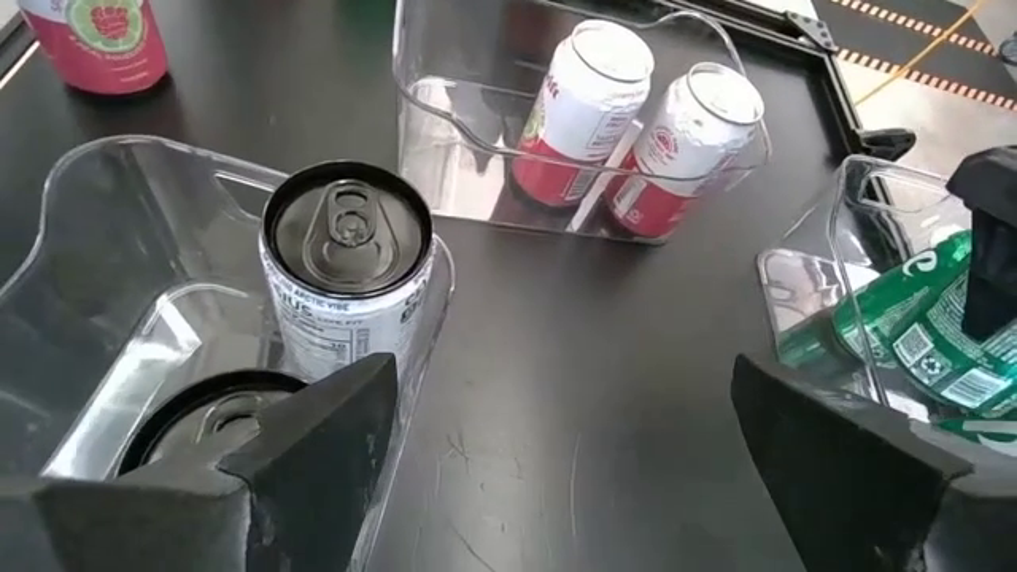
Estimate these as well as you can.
- in the frame, does the red-pink can at (696, 134) sit left or right of the pink can at (100, 40)?
- Right
- vertically in the picture, does the pink can at (100, 40) go down or up to reach the red-pink can at (696, 134)?
- Down
- Is the red-pink can at (696, 134) wider than a width of 30 millimeters? Return a boolean.
- True
